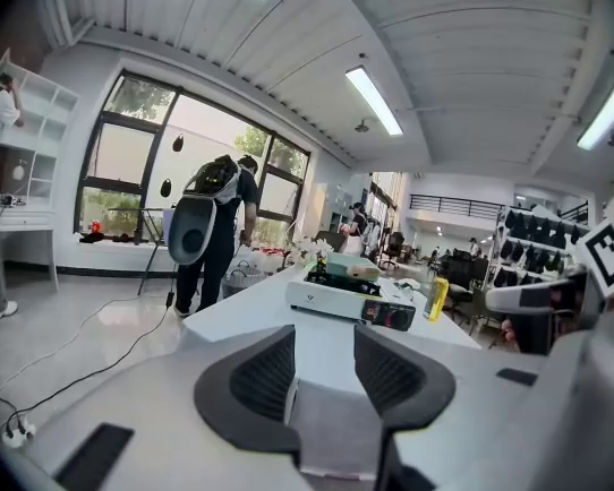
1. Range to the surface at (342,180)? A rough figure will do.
4.0m
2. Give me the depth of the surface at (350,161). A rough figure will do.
3.9m
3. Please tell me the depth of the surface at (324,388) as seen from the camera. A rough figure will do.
0.2m
